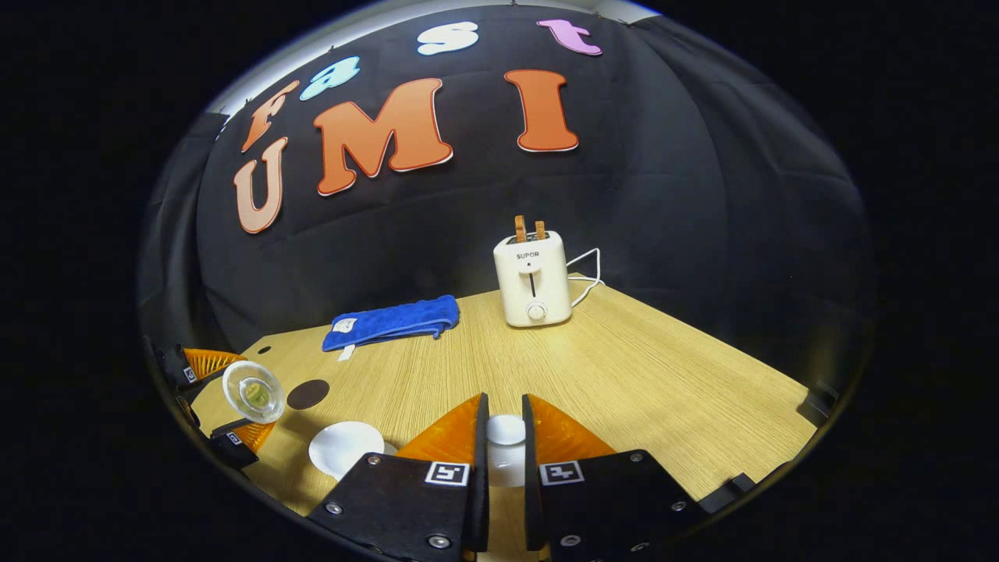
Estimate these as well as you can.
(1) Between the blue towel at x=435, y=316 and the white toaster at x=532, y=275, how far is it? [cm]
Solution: 23.7 cm
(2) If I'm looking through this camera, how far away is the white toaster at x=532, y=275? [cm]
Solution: 41.0 cm
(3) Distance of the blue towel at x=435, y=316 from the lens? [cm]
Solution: 51.9 cm
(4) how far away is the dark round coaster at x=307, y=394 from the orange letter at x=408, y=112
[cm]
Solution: 73.0 cm
